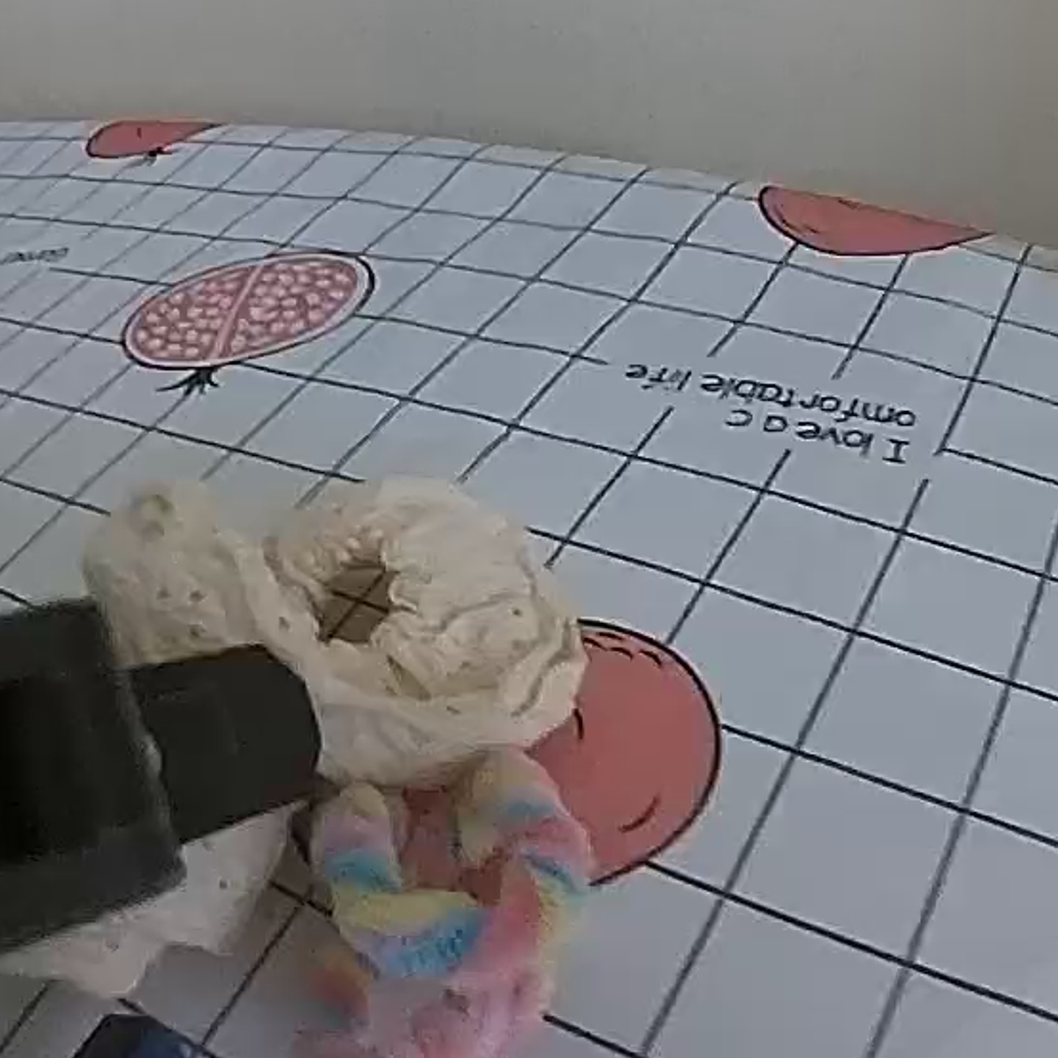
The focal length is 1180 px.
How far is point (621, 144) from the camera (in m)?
0.423
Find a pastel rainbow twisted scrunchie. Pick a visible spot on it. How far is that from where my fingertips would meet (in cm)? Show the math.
Where the fingertips would meet: pixel (629, 1019), depth ≈ 12.9 cm
Pastel rainbow twisted scrunchie: pixel (457, 896), depth ≈ 14.0 cm
Forward = object depth - fingertip depth = 14.0 - 12.9 = 1.1 cm
Right of the fingertips ≈ -2.1 cm
Down from the fingertips ≈ -1.2 cm
Total distance = √(forward² + right² + down²) = √(1.1² + (-2.1)² + (-1.2)²) = 2.7 cm
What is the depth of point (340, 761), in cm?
15.3
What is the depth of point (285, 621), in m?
0.154
